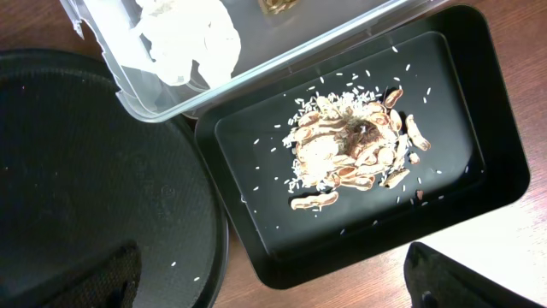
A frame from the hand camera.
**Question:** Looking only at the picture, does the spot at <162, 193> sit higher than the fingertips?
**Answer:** Yes.

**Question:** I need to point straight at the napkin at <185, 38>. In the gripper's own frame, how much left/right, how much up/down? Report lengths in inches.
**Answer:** Move the gripper 3.1 in to the left and 2.4 in up.

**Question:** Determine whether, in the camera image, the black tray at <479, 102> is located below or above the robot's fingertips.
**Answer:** The black tray at <479, 102> appears above the robot's fingertips in the camera image.

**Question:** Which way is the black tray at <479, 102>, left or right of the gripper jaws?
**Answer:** Right, I think.

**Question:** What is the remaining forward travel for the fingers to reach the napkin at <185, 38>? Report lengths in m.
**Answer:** 0.196 m along the approach axis.

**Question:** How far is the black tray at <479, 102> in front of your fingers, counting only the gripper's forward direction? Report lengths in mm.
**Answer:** The black tray at <479, 102> is 200 mm ahead.

